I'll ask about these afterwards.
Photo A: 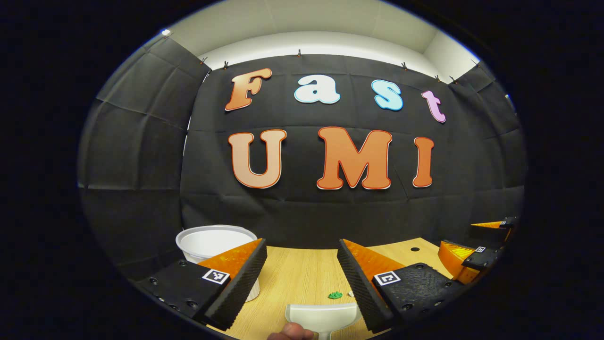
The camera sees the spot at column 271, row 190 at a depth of 56.0 centimetres.
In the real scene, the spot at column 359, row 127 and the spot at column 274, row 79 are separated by 48.7 centimetres, point to point.
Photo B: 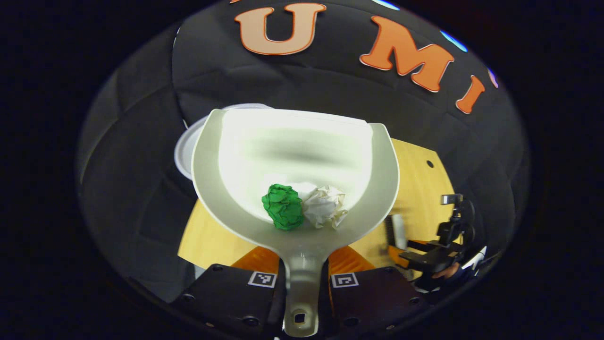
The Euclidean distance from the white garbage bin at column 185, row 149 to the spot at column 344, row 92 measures 40.7 centimetres.
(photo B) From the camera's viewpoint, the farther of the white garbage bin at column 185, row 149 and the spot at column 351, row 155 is the white garbage bin at column 185, row 149.
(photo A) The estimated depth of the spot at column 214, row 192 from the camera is 57.4 centimetres.
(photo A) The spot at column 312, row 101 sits 57.7 centimetres from the camera.
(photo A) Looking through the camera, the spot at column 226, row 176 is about 57.9 centimetres away.
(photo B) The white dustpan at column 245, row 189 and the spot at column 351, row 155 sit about 11.0 centimetres from each other.
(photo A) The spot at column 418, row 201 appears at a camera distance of 52.5 centimetres.
